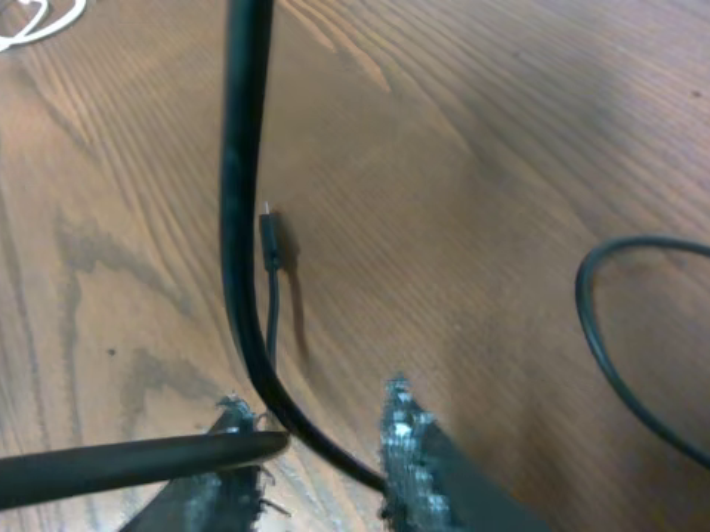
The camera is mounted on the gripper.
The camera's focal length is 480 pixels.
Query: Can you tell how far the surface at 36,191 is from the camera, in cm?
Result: Somewhere near 28.8 cm.
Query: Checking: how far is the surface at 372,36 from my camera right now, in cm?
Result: Approximately 35.1 cm.
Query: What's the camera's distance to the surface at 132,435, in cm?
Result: Approximately 20.8 cm.
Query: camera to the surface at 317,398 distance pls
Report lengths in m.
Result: It's roughly 0.215 m from the lens.
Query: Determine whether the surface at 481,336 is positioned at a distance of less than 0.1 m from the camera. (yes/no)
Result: No
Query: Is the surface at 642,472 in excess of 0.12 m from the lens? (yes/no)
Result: Yes
